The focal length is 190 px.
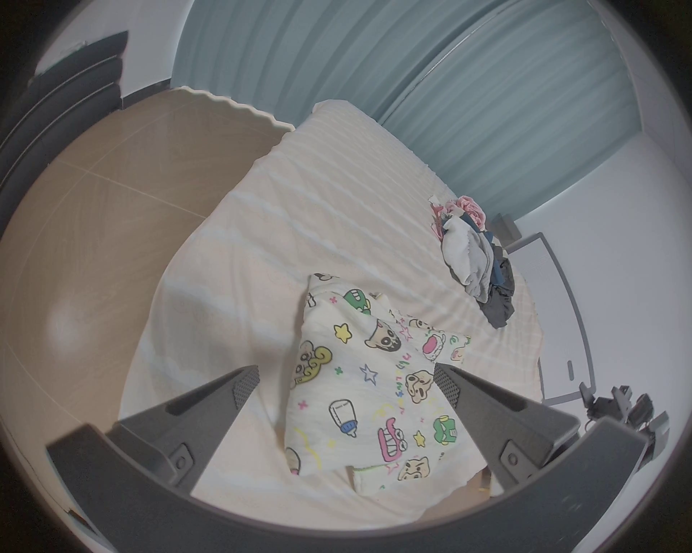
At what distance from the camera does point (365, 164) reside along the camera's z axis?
1.617 ft

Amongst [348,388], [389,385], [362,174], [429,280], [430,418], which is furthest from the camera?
[362,174]

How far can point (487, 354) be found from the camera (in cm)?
44.7

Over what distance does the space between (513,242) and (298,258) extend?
86.70 inches

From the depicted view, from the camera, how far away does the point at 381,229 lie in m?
0.38

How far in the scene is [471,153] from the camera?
1124mm

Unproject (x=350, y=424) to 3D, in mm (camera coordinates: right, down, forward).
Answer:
(4, 131, 139)

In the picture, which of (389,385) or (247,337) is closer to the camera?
(247,337)

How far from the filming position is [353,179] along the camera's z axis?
1.361ft

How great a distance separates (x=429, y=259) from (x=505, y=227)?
6.280 ft

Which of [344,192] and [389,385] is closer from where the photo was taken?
[389,385]

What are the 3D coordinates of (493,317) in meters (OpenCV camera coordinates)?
(0.525, 0.144, 0.553)

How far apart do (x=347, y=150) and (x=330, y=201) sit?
0.27 meters

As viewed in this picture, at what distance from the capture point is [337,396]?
0.15 meters

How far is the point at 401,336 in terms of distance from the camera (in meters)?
0.22

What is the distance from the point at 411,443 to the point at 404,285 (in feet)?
0.83

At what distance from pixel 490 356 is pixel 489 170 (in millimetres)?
1559

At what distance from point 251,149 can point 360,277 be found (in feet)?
3.49

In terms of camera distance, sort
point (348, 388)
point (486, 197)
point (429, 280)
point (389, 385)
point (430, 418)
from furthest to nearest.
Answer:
point (486, 197)
point (429, 280)
point (430, 418)
point (389, 385)
point (348, 388)

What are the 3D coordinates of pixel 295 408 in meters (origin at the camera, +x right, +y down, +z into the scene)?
(-0.043, 0.110, 0.133)

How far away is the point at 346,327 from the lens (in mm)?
187

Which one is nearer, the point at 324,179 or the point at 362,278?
the point at 362,278

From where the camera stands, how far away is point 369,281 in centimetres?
29.7
